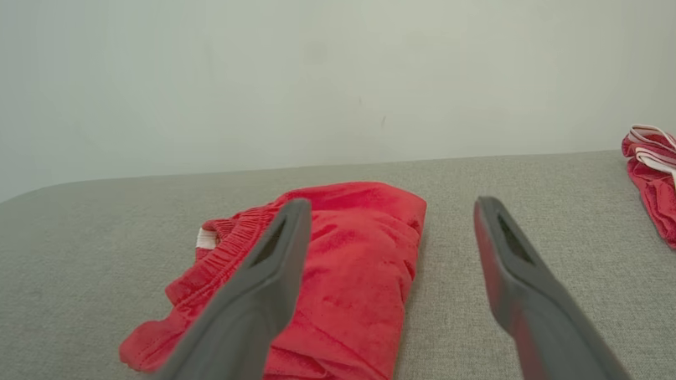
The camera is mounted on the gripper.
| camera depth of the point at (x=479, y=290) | 10.2 in |
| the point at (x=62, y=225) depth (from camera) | 19.4 in |
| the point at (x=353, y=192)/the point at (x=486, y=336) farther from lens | the point at (x=353, y=192) |
